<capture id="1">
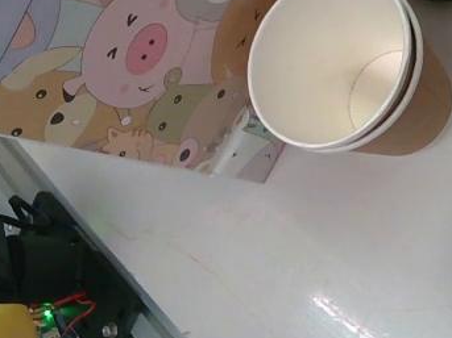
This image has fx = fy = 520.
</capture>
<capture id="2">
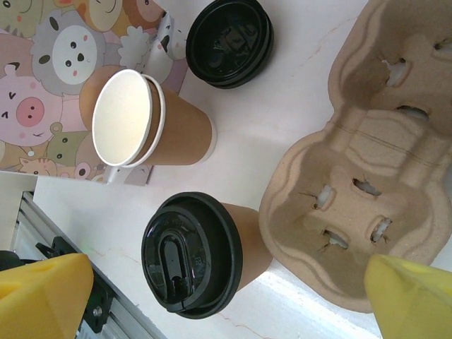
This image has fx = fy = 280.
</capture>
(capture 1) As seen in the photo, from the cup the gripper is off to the left.
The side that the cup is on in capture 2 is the left.
